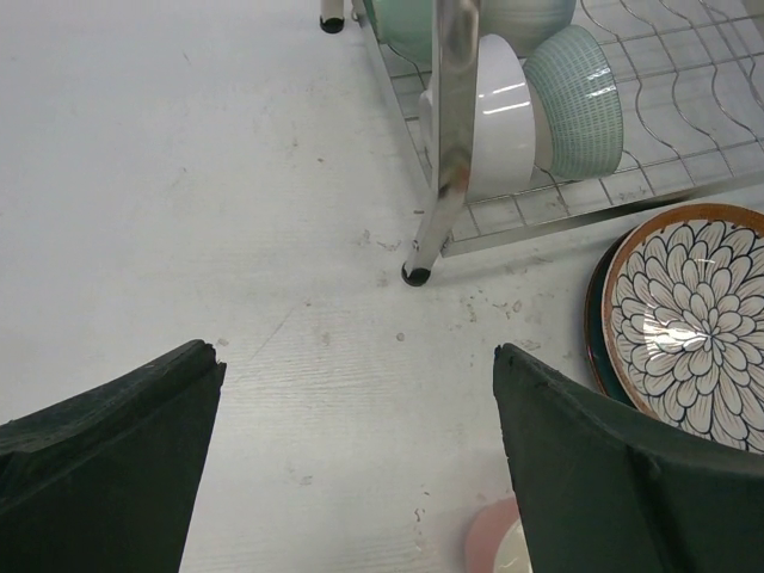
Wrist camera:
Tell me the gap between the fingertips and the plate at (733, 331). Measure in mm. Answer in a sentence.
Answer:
The plate at (733, 331) lies roughly 391 millimetres from the fingertips.
